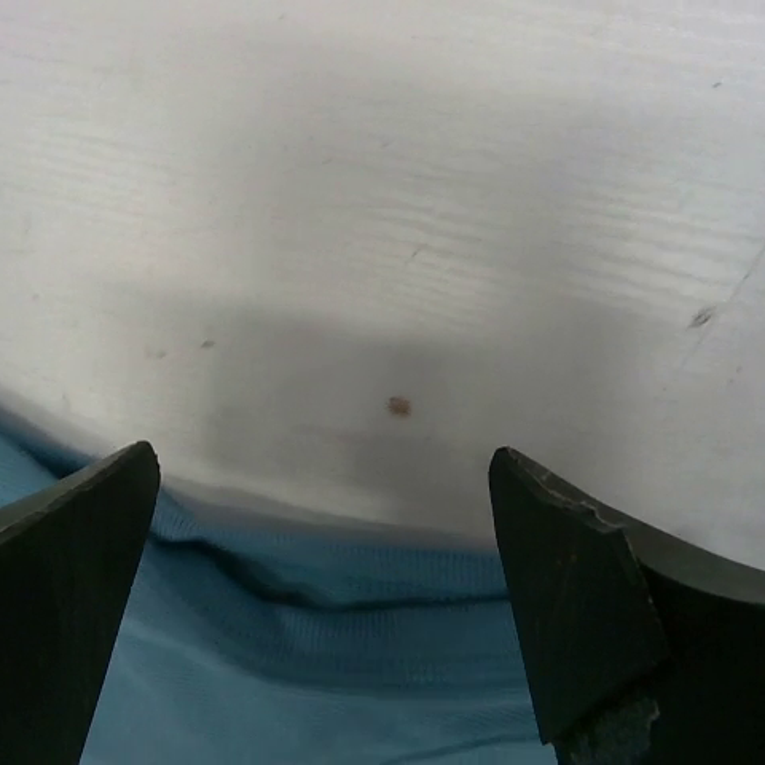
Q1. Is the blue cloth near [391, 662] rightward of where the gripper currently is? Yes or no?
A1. Yes

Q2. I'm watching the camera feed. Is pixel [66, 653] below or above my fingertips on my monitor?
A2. Below

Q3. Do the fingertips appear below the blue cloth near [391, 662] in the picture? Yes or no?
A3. No

